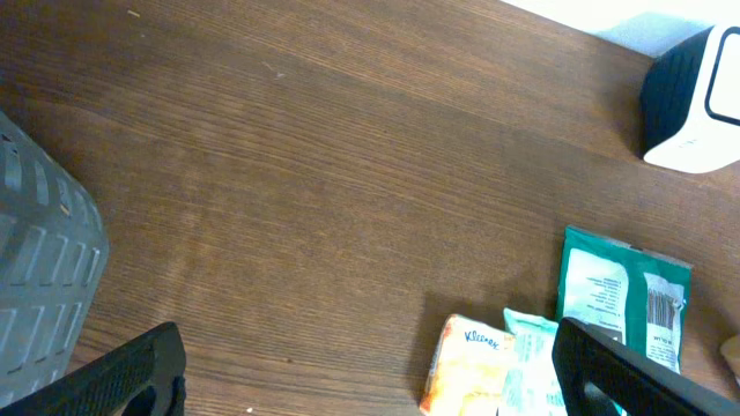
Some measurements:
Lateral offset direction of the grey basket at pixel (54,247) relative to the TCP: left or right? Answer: left
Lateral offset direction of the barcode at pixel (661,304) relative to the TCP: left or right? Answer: right
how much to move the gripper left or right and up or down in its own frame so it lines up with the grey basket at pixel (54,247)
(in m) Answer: left: 0.159 and down: 0.028
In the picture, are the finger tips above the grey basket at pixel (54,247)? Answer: no
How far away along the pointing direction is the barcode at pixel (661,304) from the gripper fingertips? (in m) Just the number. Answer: 0.200
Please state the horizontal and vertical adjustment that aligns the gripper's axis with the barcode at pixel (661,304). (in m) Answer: right: 0.270 and down: 0.159
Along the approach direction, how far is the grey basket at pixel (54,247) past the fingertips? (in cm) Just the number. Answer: 8.9
